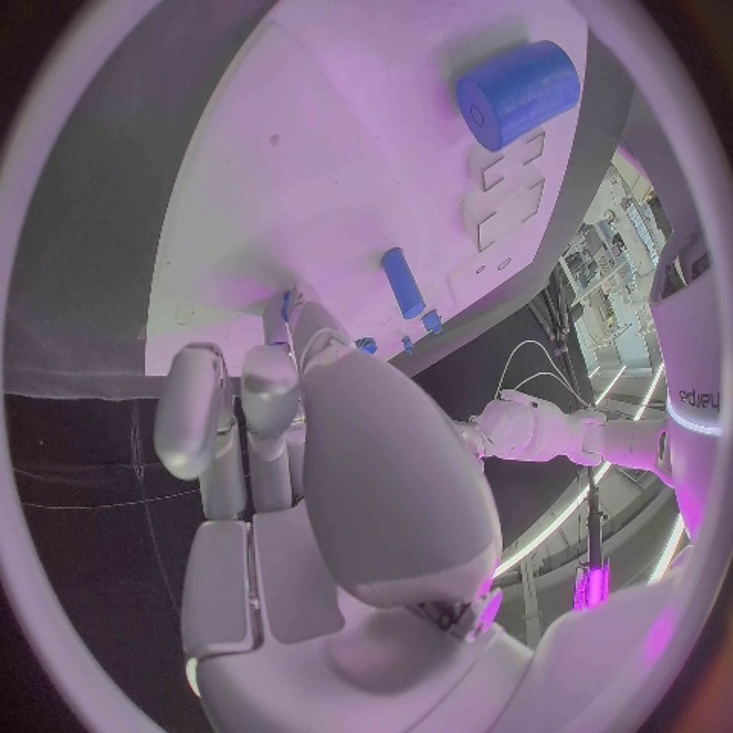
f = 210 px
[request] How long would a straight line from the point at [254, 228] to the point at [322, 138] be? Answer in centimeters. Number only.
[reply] 5.0
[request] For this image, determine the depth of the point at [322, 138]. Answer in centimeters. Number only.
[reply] 6.7
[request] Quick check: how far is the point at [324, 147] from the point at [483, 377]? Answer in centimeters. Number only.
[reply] 77.6
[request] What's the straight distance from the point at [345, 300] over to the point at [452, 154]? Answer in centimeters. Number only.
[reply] 12.6
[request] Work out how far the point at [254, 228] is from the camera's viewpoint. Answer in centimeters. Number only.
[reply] 9.0
